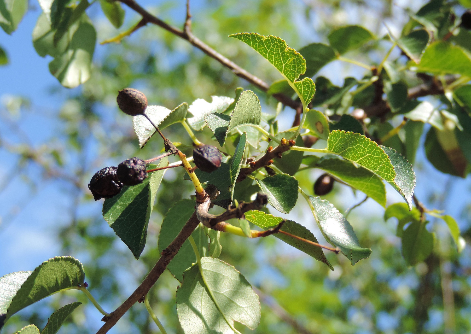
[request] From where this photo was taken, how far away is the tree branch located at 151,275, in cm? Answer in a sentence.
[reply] The tree branch located at 151,275 is at a depth of 14.9 cm.
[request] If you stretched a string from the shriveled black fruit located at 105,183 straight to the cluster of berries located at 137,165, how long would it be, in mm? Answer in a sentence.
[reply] The shriveled black fruit located at 105,183 and the cluster of berries located at 137,165 are 13 mm apart.
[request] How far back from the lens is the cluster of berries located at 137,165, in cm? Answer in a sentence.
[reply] The cluster of berries located at 137,165 sits 13.9 cm from the camera.
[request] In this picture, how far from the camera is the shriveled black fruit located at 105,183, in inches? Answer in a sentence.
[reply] In this image, the depth of the shriveled black fruit located at 105,183 is roughly 5.8 in.
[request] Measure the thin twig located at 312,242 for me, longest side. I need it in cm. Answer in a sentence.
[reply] Judging from the image, the thin twig located at 312,242 is about 1.5 cm long.
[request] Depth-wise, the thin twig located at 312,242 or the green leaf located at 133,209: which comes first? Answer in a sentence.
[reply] Comparing the thin twig located at 312,242 with the green leaf located at 133,209, the nearer to the camera is the thin twig.
